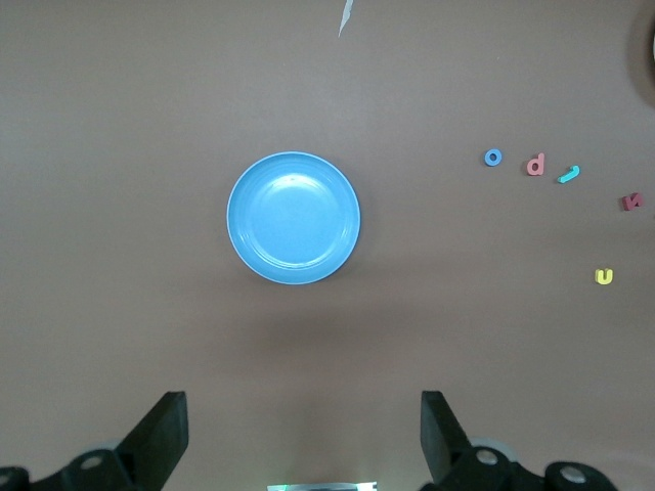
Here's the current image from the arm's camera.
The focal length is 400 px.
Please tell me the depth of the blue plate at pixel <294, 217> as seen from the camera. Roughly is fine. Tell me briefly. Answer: Looks like 60 centimetres.
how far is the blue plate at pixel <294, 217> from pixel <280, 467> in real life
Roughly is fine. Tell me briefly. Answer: About 44 centimetres.
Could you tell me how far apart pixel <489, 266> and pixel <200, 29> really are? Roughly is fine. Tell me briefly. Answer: They're about 56 centimetres apart.
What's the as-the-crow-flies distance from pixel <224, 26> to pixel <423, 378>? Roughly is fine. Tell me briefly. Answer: ~62 centimetres
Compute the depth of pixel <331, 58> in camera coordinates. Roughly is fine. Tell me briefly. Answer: Close to 57 centimetres.
